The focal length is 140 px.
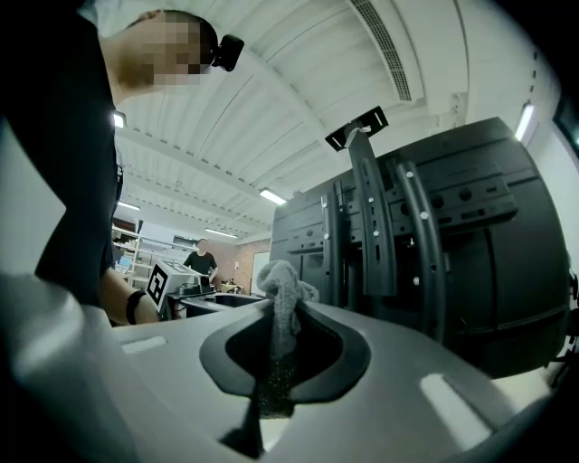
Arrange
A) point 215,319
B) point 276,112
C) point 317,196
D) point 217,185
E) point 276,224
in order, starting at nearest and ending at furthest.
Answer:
point 215,319 < point 317,196 < point 276,224 < point 276,112 < point 217,185

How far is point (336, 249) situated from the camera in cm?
32.6

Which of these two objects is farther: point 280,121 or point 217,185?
point 217,185

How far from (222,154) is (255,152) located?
54.6 centimetres

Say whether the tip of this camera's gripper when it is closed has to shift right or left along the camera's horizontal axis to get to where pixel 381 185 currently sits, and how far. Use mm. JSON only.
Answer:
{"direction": "right", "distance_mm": 241}

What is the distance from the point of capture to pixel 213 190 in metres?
2.77

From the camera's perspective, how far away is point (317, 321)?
0.238 ft

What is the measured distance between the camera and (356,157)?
37.7 centimetres

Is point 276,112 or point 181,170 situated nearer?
point 276,112

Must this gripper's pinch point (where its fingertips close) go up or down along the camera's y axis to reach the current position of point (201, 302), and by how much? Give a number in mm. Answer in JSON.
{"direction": "down", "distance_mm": 43}

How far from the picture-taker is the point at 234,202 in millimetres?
3290

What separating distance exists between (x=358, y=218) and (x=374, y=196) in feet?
0.23

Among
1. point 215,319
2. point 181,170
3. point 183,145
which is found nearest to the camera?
point 215,319

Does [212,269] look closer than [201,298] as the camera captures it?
No

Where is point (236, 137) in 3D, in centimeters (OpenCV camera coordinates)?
(-73.4, -127.9, 157.6)

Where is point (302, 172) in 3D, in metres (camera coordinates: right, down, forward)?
(0.206, -1.017, 2.219)

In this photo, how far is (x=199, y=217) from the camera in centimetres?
424.2

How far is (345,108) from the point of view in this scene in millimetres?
1127

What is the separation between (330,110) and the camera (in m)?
1.18

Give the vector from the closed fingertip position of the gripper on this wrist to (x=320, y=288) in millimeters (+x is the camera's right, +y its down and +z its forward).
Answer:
(117, 157, 366)

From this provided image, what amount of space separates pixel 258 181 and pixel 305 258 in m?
2.31

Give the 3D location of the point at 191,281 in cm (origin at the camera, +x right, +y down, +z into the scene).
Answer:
(-16.9, 8.5, 19.5)

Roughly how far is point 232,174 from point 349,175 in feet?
7.80

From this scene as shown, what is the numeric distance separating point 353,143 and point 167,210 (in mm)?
5394

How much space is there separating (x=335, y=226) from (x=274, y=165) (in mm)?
2093

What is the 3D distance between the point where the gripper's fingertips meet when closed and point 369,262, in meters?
0.26

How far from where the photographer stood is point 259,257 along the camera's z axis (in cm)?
293.7
